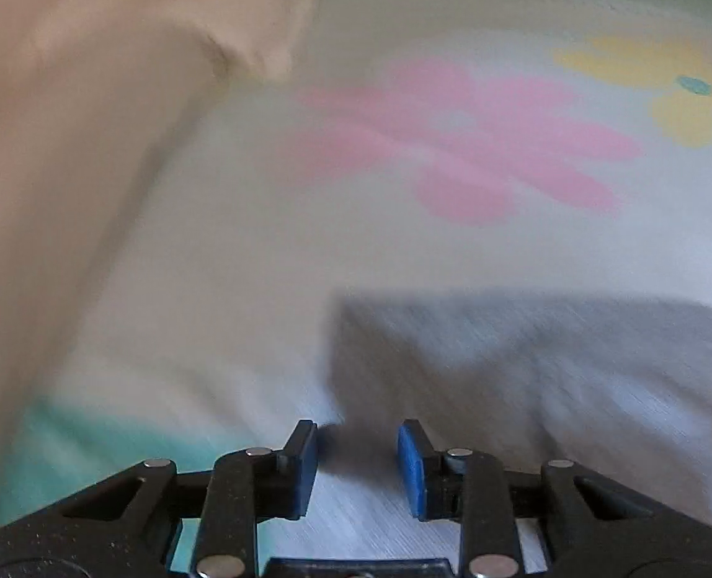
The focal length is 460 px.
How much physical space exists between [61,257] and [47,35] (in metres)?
0.31

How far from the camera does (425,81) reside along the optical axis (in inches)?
14.61

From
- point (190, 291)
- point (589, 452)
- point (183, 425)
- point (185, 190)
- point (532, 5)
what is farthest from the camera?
point (532, 5)

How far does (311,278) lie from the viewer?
0.854 ft

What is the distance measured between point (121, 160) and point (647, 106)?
0.45 meters

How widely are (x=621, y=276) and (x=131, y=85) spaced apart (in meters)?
0.38

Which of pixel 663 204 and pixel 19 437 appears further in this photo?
pixel 663 204

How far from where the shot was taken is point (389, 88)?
0.37 m

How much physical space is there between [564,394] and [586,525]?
0.13m

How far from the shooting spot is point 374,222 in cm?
27.9

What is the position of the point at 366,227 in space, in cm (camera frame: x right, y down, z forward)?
(0.6, -3.7, 27.8)

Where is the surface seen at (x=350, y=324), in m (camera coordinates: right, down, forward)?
(-0.003, 0.018, 0.238)

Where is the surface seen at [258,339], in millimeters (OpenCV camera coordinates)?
(-52, 26, 240)

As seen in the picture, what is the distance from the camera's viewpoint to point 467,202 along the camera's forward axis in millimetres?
282

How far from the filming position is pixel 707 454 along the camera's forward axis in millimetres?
151

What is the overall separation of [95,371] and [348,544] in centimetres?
17.7

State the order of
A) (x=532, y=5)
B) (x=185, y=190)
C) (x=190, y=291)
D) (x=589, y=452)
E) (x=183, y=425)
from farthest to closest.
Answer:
(x=532, y=5)
(x=185, y=190)
(x=190, y=291)
(x=183, y=425)
(x=589, y=452)

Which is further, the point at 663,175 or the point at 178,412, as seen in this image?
the point at 663,175

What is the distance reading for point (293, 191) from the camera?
0.30 meters

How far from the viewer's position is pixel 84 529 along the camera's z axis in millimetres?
58

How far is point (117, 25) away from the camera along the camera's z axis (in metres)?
0.34

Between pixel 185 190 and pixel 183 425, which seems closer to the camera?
pixel 183 425

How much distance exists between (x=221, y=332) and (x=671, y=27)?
26.57 inches
